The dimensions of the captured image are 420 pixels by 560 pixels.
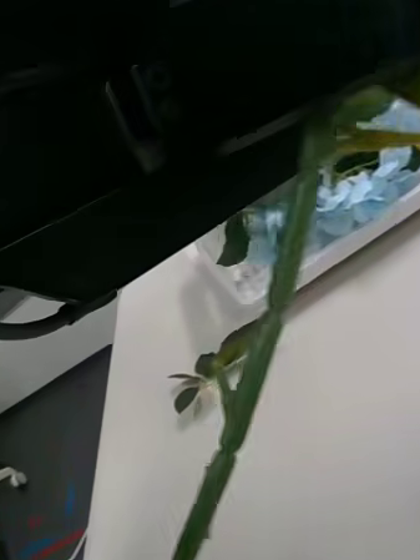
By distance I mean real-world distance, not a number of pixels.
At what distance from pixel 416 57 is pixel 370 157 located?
52.9 cm

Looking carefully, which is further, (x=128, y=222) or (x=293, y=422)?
(x=293, y=422)

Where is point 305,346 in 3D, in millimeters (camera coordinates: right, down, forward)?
(100, 70, 510)

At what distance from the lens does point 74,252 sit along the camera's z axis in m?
0.104

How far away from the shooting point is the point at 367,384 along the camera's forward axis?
1.372 feet

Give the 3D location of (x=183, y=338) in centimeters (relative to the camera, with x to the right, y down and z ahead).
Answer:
(-3.6, 8.2, 67.6)

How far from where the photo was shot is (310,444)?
401 mm

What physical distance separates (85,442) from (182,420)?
67.44 inches

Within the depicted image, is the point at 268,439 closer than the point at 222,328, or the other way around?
the point at 268,439

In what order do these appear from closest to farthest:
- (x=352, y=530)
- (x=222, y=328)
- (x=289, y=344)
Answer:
(x=352, y=530) → (x=289, y=344) → (x=222, y=328)

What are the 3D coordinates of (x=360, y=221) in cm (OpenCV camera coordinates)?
(16.6, -6.4, 54.4)

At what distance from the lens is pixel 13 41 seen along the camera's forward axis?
94mm

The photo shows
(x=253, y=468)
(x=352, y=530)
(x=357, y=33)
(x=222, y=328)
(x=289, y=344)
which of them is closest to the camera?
(x=357, y=33)

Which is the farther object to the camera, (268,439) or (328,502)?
(268,439)

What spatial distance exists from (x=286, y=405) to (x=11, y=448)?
234.3 centimetres

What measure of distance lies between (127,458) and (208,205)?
1.560ft

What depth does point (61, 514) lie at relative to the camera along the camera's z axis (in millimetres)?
1774

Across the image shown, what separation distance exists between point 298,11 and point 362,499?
1.096 feet

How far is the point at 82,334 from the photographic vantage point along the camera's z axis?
2.605 m

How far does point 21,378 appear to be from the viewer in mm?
2671

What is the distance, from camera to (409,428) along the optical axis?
359mm

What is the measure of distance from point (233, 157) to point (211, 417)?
0.426m

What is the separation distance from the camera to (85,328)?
259.2cm
